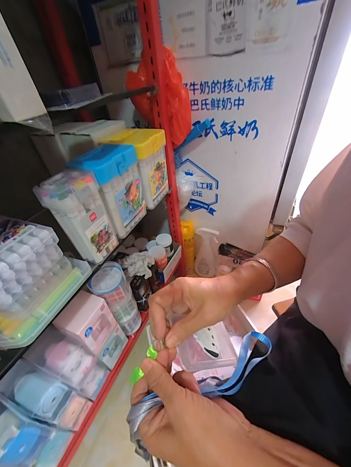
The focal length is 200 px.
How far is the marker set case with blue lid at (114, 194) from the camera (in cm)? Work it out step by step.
Opposite edges: (73, 159), (128, 235)
True size ≈ 19.6 cm
Apparent size = √((128 - 73)² + (235 - 159)²) = 94 px
Depth = focal length × true size / apparent size = 200 × 19.6 / 94 = 41.7 cm
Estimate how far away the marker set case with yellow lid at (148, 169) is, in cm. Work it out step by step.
Opposite edges: (148, 128), (148, 209)
True size ≈ 20.3 cm
Apparent size = 209 - 128 = 81 px
Depth = focal length × true size / apparent size = 200 × 20.3 / 81 = 50.1 cm
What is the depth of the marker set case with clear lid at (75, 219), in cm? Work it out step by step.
Opposite edges: (47, 178), (103, 261)
True size ≈ 17.5 cm
Apparent size = √((103 - 47)² + (261 - 178)²) = 100 px
Depth = focal length × true size / apparent size = 200 × 17.5 / 100 = 35.0 cm
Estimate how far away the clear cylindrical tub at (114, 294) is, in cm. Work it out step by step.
Opposite edges: (94, 273), (139, 328)
True size ≈ 18.4 cm
Apparent size = √((139 - 94)² + (328 - 273)²) = 71 px
Depth = focal length × true size / apparent size = 200 × 18.4 / 71 = 51.8 cm
